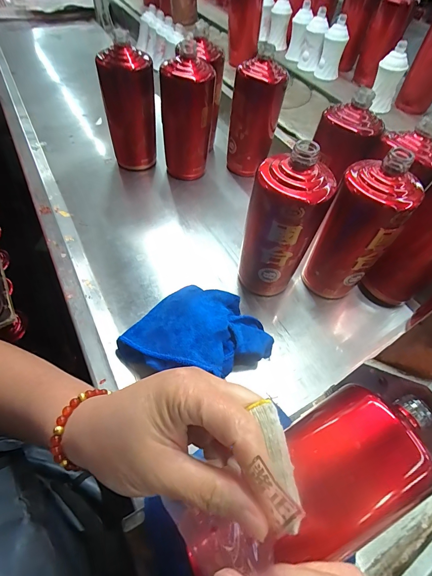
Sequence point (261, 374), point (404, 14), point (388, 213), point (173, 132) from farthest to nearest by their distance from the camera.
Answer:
point (404, 14), point (173, 132), point (261, 374), point (388, 213)

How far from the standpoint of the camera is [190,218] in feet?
1.69

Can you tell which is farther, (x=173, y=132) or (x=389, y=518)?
(x=173, y=132)

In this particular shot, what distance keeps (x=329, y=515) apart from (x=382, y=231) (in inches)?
10.18

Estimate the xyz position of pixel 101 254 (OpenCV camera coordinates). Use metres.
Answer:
(-0.167, -0.049, 0.445)

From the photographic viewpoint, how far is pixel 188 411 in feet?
0.53

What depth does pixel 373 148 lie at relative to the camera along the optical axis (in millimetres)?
391

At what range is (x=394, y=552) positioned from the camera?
0.900 ft

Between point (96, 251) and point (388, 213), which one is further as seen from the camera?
point (96, 251)

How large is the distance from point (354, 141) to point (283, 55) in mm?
574

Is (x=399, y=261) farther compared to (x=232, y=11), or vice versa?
(x=232, y=11)

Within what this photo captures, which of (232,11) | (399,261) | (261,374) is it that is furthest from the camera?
(232,11)

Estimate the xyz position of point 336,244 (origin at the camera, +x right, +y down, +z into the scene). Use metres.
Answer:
(0.146, -0.052, 0.367)

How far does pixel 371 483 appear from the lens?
20.6 cm

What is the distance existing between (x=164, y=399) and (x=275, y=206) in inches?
8.61

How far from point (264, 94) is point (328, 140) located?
13.7cm

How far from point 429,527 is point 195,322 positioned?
0.971 feet

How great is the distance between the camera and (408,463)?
0.20 metres

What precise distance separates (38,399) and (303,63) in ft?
2.83

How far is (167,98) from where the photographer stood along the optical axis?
481 mm

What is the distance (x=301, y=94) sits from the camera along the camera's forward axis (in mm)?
681

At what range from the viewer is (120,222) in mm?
491

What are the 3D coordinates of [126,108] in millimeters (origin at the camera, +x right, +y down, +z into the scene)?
(-149, -299, 505)
